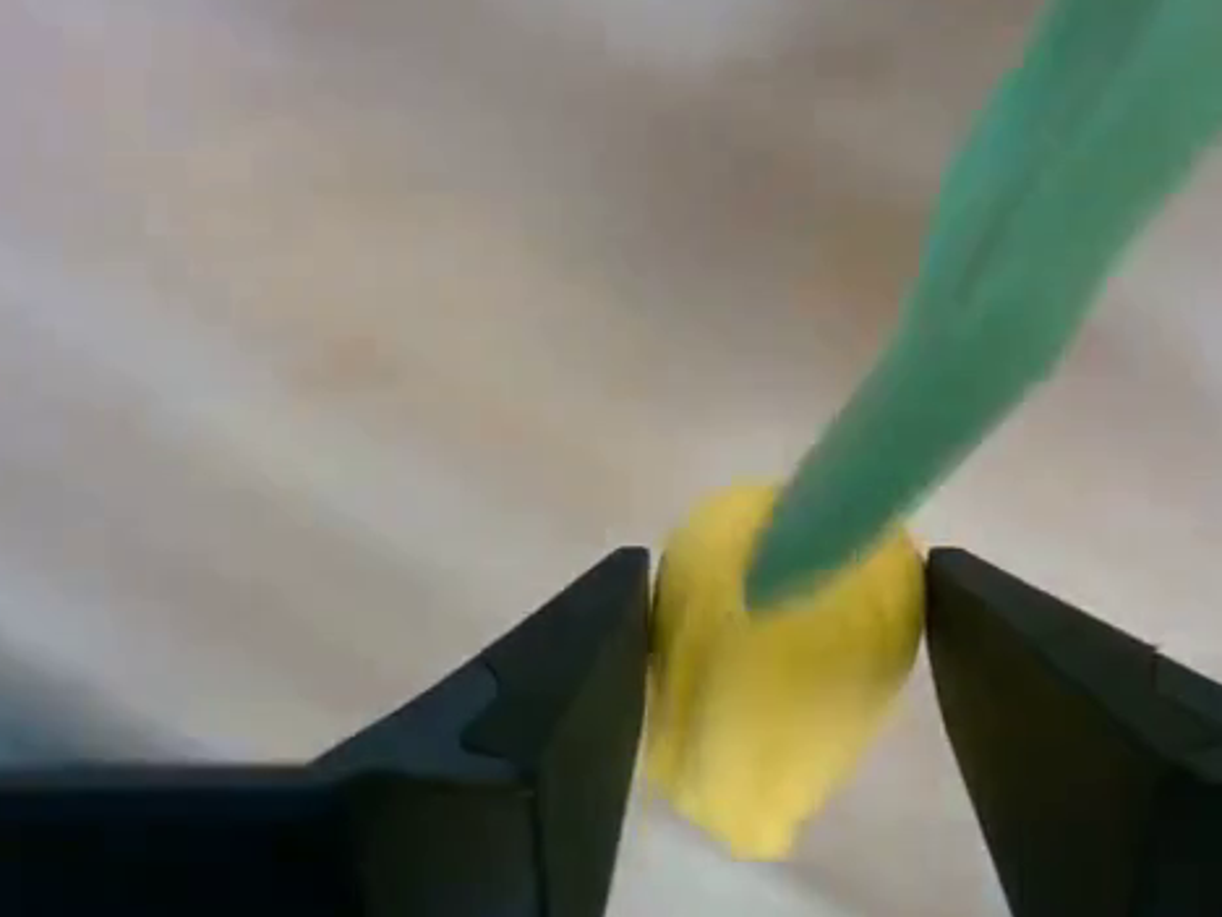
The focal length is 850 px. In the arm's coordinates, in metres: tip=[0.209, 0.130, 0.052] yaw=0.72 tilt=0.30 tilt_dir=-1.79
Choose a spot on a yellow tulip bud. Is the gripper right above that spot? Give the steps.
Yellow tulip bud: at (779, 670)
Spot straight below the gripper: (808, 590)
Gap right in the image ≈ -0.002 m
Gap up in the image ≈ -0.002 m
Image right, in the arm's axes = (cos(yaw), sin(yaw)) = (cos(0.72), sin(0.72)) = (0.752, 0.659)
Image up, in the arm's axes = (-sin(yaw), cos(yaw)) = (-0.659, 0.752)
Move = gap right · image right + gap up · image up = -0.002 · (0.752, 0.659) + (-0.002) · (-0.659, 0.752) = (0.000, -0.003) m
New position = tip + move = (0.209, 0.130) + (0.000, -0.003) = (0.209, 0.127) m
Distance to move = √(0.000² + (-0.003)²) = 0.003 m
Lined up (within 0.02 m)? 0.003 < 0.02, so yes
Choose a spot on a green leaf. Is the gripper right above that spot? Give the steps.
Green leaf: at (1043, 220)
Spot straight below the gripper: (808, 590)
Gap right in the image ≈ 0.026 m
Gap up in the image ≈ 0.031 m
Image right, in the arm's axes = (cos(yaw), sin(yaw)) = (cos(0.72), sin(0.72)) = (0.752, 0.659)
Image up, in the arm's axes = (-sin(yaw), cos(yaw)) = (-0.659, 0.752)
Move = gap right · image right + gap up · image up = 0.026 · (0.752, 0.659) + 0.031 · (-0.659, 0.752) = (-0.001, 0.040) m
New position = tip + move = (0.209, 0.130) + (-0.001, 0.040) = (0.208, 0.170) m
Distance to move = √((-0.001)² + 0.040²) = 0.040 m
Lined up (within 0.02 m)? 0.040 ≥ 0.02, so no
